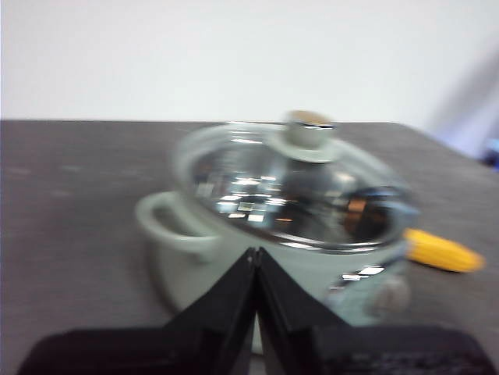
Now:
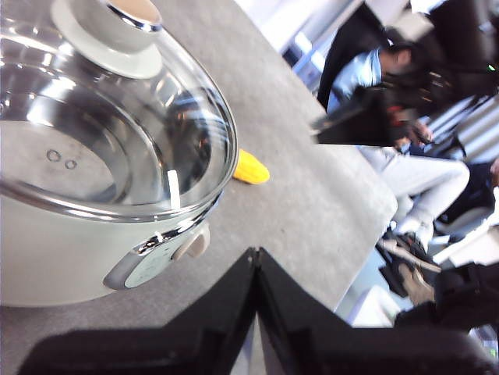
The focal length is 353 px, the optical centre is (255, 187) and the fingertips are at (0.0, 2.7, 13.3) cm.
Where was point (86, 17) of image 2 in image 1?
[290, 135]
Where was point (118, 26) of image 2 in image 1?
[305, 133]
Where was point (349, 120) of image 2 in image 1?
out of view
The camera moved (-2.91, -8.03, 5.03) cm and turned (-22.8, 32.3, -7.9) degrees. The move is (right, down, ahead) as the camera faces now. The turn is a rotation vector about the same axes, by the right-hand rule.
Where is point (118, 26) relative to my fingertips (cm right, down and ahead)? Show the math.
In image 1: (305, 133)
Lens distortion: small
Corrected for the turn = (305, 133) rotated by (22.8, -32.3, 7.9) degrees = (106, -52)
Shift in y = -52 − 26 = -78 px
Pixels from centre = -52 − 187 = -239 px
Depth = (focal length × move down − pixels from centre × move ahead) ÷ shift = (353 × (-8.03) − (-239) × 5.03) ÷ (-78) = (-2834.59 − (-1202.17)) ÷ (-78) = -1632.42 ÷ (-78) = 20.9 cm
Right of the camera = (x − centre x) × depth ÷ focal length = (118 − 255) × 20.9 ÷ 353 = -8.1 cm
Down from the camera = (y − centre y) × depth ÷ focal length = (26 − 187) × 20.9 ÷ 353 = -9.5 cm
From the fingertips = (right, down, depth) − fingertips = (-8.1, -9.5, 20.9) − (0.0, 2.7, 13.3) = (-8.1, -12.2, 7.6) cm
Between the fingers? no
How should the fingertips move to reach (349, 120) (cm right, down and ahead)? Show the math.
In image 1: out of view, so can't triangulate
Depth ≈ 36.1 cm
Right of the camera = (x − centre x) × depth ÷ focal length = (349 − 255) × 36.1 ÷ 353 = 9.6 cm
Down from the camera = (y − centre y) × depth ÷ focal length = (120 − 187) × 36.1 ÷ 353 = -6.9 cm
From the fingertips = (right, down, depth) − fingertips = (9.6, -6.9, 36.1) − (0.0, 2.7, 13.3) = (9.6, -9.6, 22.8) cm
Between the fingers? no
